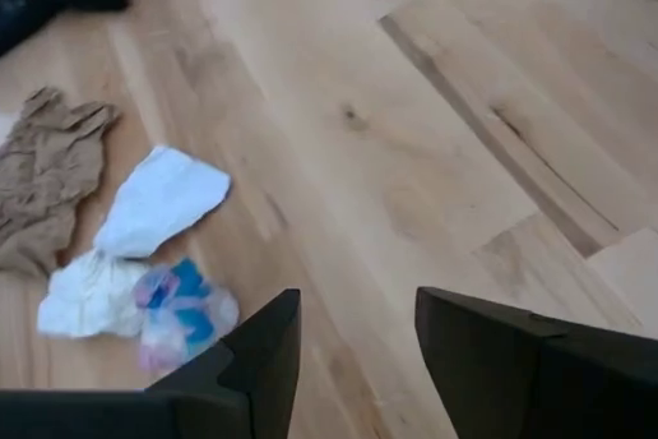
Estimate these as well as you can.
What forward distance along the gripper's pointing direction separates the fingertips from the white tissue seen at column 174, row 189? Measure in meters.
0.165 m in the pointing direction.

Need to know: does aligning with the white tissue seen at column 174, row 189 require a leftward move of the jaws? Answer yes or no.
Yes.

